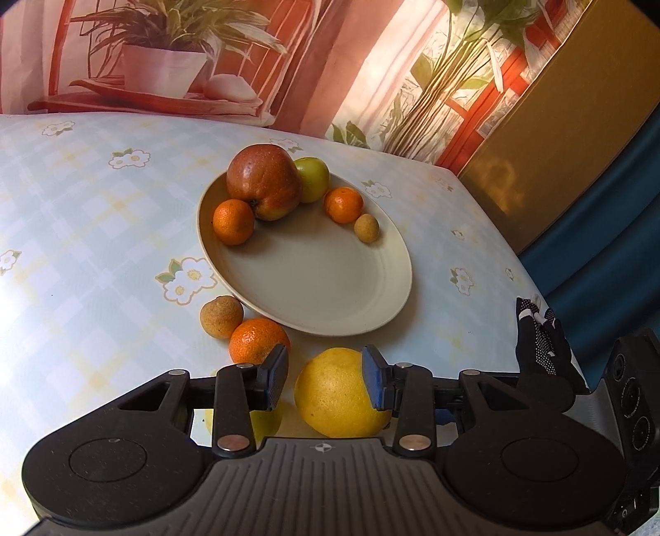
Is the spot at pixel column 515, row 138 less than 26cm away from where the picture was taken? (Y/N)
N.
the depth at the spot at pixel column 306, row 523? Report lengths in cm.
3.9
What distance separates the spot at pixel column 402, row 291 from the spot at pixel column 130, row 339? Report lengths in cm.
22.1
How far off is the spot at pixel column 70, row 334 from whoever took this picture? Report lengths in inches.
5.9
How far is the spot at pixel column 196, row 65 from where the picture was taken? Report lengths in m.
0.357
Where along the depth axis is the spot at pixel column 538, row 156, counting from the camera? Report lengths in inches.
23.5
